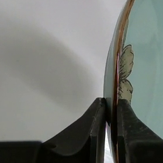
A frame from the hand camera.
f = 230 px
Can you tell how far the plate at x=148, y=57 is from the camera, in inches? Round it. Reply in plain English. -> The distance from the camera to the plate at x=148, y=57 is 8 in.
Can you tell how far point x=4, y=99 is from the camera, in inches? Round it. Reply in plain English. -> The distance from the camera to point x=4, y=99 is 12 in.
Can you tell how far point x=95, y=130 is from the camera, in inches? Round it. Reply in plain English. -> The distance from the camera to point x=95, y=130 is 4 in.
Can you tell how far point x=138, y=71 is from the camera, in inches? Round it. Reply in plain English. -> The distance from the camera to point x=138, y=71 is 8 in.
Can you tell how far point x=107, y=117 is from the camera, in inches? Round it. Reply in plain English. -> The distance from the camera to point x=107, y=117 is 5 in.
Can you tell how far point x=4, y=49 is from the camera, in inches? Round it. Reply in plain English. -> The distance from the camera to point x=4, y=49 is 12 in.
